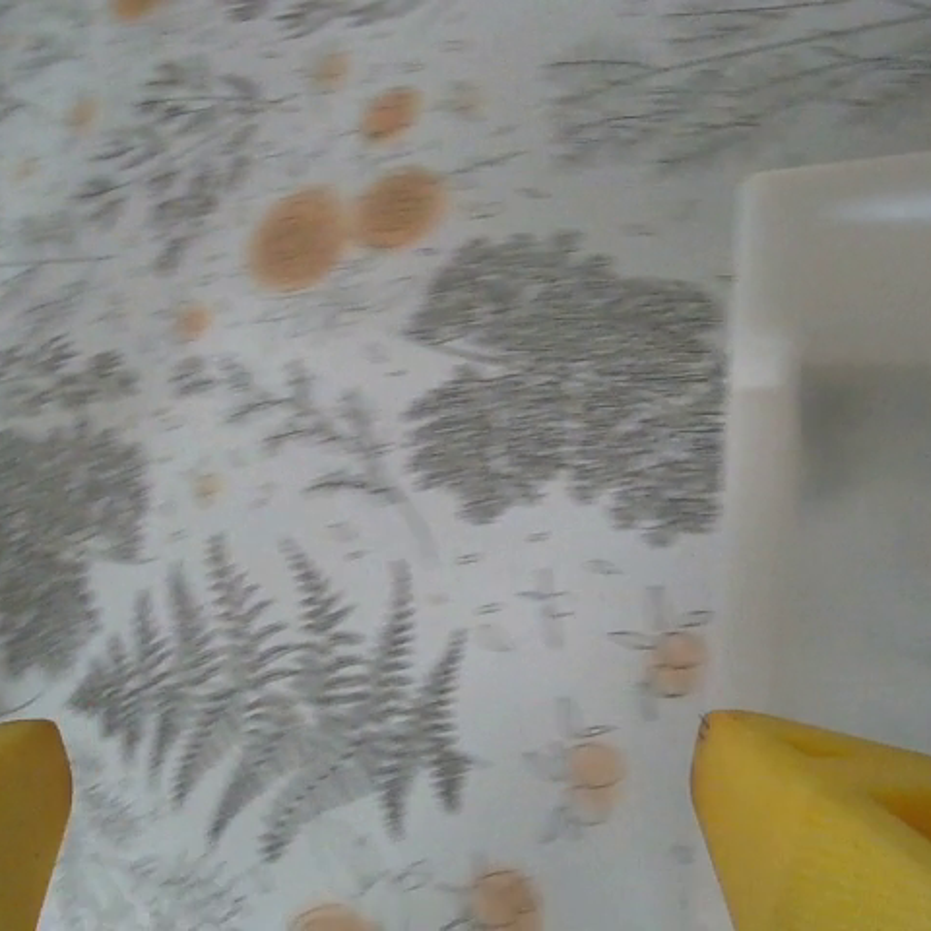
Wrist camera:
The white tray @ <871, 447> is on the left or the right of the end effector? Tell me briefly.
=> Going by the photo, right.
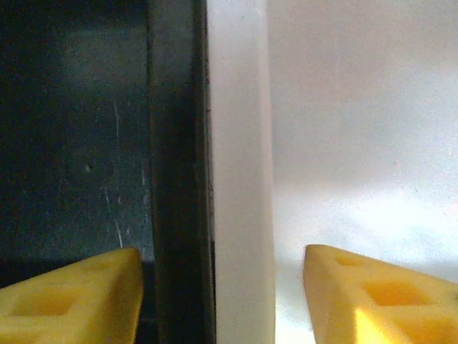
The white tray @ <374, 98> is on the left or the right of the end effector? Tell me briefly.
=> Going by the photo, right.
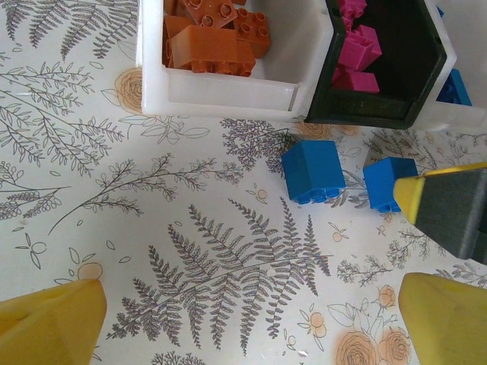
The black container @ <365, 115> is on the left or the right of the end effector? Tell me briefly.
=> Going by the photo, right.
